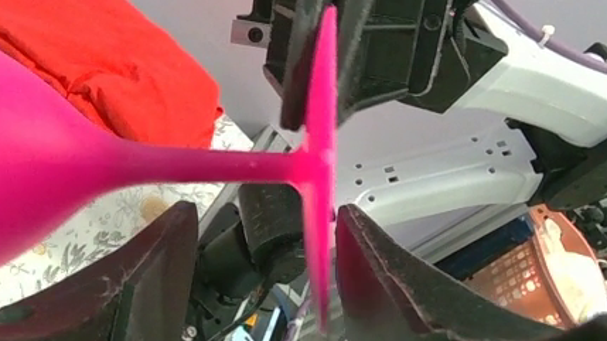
If the end effector travels 8.9 centimeters straight along where it's pointed, does it stop short of the floral cloth at <118, 215>?

yep

Should the jaws be shifted right to match up with the floral cloth at <118, 215>?

nope

